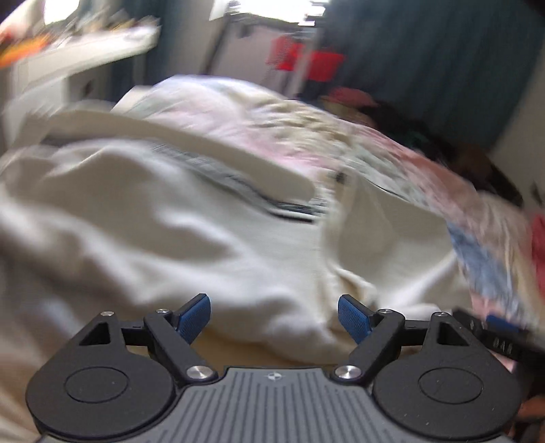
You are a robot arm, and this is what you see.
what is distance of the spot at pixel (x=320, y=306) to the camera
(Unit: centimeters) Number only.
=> 23.5
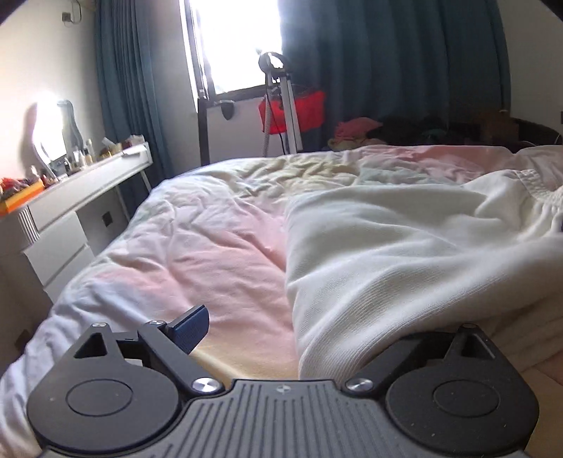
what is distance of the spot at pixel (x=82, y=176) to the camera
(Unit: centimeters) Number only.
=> 97.5
